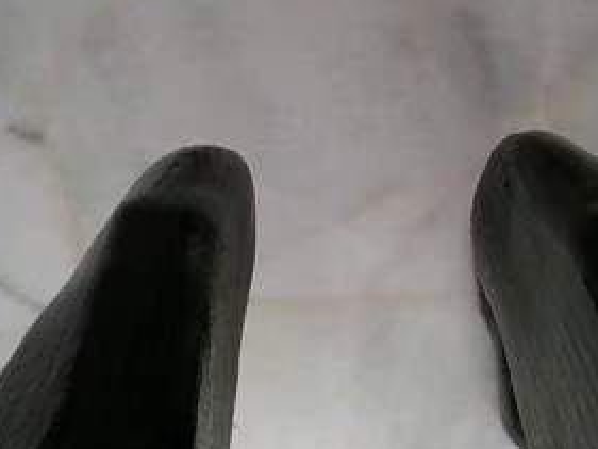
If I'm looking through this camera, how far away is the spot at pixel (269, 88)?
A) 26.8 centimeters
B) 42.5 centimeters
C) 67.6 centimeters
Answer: C) 67.6 centimeters
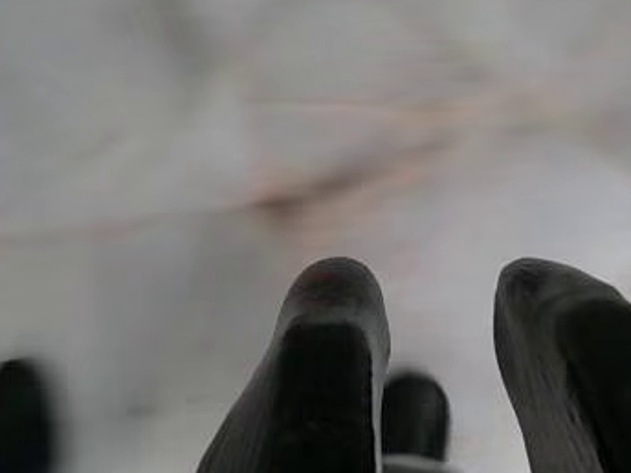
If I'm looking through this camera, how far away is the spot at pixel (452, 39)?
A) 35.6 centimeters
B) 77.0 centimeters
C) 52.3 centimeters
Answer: B) 77.0 centimeters
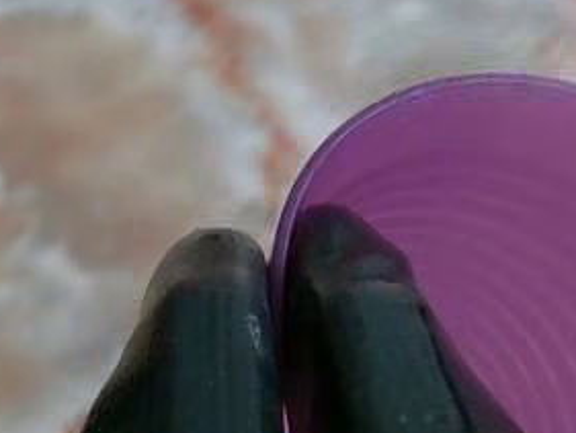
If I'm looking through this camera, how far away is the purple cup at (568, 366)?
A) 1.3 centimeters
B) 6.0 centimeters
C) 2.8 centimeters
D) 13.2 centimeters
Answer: D) 13.2 centimeters
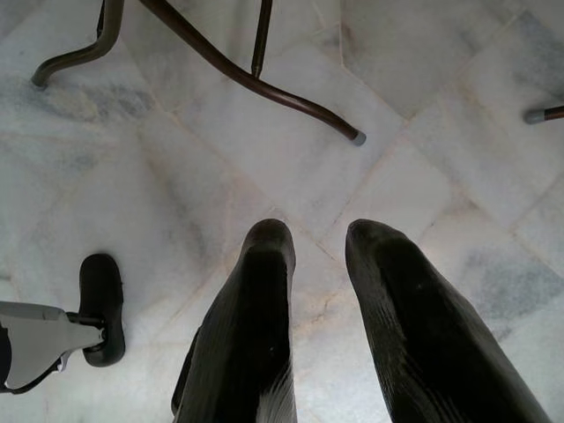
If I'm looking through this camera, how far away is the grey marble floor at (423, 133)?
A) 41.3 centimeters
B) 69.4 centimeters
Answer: B) 69.4 centimeters
